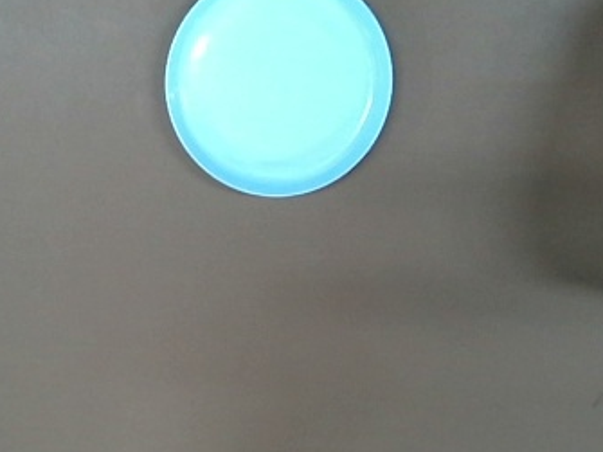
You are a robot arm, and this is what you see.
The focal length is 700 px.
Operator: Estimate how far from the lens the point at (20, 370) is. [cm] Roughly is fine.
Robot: 63 centimetres
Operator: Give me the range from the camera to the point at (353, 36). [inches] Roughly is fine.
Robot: 23 inches
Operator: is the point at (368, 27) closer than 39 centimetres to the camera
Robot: no
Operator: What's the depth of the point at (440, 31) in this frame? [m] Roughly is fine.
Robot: 0.60 metres
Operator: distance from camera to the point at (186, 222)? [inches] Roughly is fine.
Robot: 24 inches
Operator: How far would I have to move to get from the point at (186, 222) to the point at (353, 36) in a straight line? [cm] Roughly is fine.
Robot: 21 centimetres
